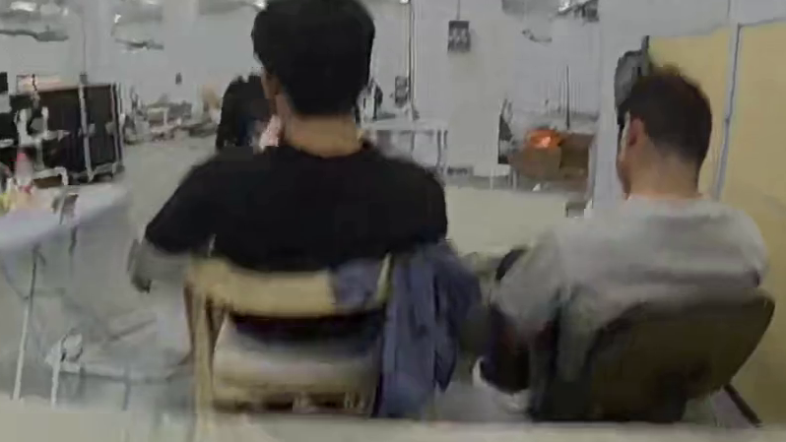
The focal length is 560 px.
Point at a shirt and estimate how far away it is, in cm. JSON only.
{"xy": [269, 211], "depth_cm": 92.7}
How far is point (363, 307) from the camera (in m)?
1.01
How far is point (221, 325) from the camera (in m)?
1.32
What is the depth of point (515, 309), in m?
1.05
